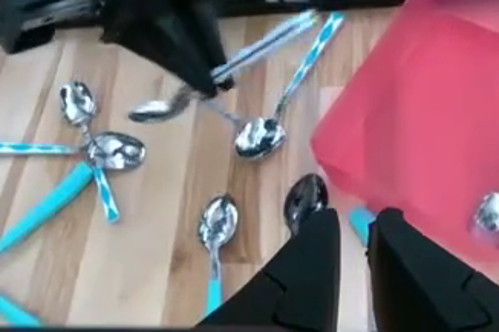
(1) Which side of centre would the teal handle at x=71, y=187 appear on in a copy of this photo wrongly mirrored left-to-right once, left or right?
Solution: Right.
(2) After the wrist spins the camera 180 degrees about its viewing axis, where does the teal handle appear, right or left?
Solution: Right.
